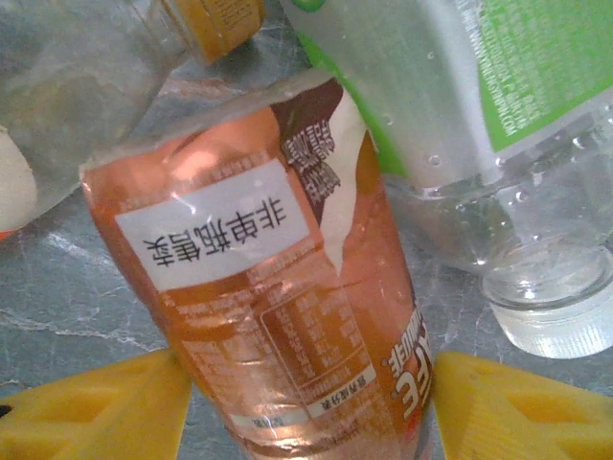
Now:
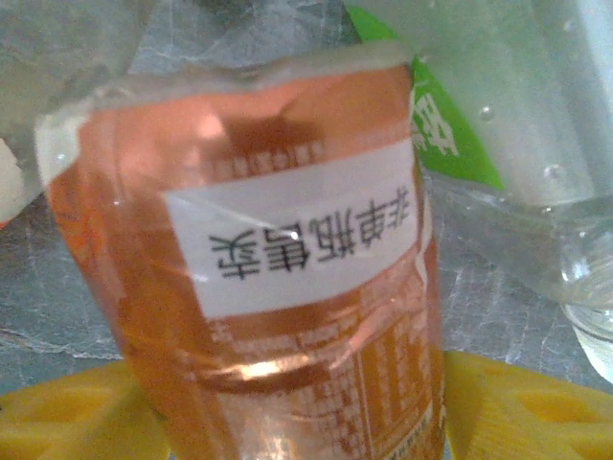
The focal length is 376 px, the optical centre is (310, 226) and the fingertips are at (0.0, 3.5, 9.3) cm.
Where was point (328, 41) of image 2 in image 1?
[292, 62]
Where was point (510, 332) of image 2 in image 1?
[448, 313]
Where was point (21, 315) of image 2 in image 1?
[9, 295]
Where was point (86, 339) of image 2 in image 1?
[68, 317]
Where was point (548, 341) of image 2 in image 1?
[481, 322]
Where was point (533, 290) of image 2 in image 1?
[466, 276]
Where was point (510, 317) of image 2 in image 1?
[447, 300]
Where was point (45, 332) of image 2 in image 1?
[30, 310]
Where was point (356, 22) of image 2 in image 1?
[304, 46]
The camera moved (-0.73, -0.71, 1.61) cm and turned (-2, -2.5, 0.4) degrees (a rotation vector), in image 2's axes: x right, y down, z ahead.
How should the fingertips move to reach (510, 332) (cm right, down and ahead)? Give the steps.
Same point in image 1: (448, 313)
Lens distortion: small
Corrected for the turn = (448, 313) rotated by (2, 2.5, -0.4) degrees = (466, 300)
Disparity in x = 466 - 510 = -44 px
Pixels from centre = 466 - 310 = 156 px
Depth = (focal length * move right - pixels from centre * move ahead) / disparity = (376 * (-0.73) - 156 * 1.61) / (-44) = (-274.48 - 251.16) / (-44) = -525.64 / (-44) = 11.9 cm
Right of the camera = (x - centre x) * depth / focal length = (510 - 310) * 11.9 / 376 = 6.3 cm
Down from the camera = (y - centre y) * depth / focal length = (332 - 226) * 11.9 / 376 = 3.4 cm
Offset = (right, down, depth) - fingertips = (6.3, 3.4, 11.9) - (0.0, 3.5, 9.3) = (6.3, -0.1, 2.6) cm
Between the fingers? no
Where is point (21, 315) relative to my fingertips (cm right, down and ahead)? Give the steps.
Same point in image 1: (9, 295)
Lens distortion: small
Corrected for the turn = (9, 295) rotated by (2, 2.5, -0.4) degrees = (37, 281)
Disparity in y = 281 - 315 = -34 px
Pixels from centre = 281 - 226 = 55 px
Depth = (focal length * move down - pixels from centre * move ahead) / disparity = (376 * (-0.71) - 55 * 1.61) / (-34) = (-266.96 - 88.55) / (-34) = -355.51 / (-34) = 10.5 cm
Right of the camera = (x - centre x) * depth / focal length = (21 - 310) * 10.5 / 376 = -8.1 cm
Down from the camera = (y - centre y) * depth / focal length = (315 - 226) * 10.5 / 376 = 2.5 cm
Offset = (right, down, depth) - fingertips = (-8.1, 2.5, 10.5) - (0.0, 3.5, 9.3) = (-8.1, -1.0, 1.2) cm
Between the fingers? no
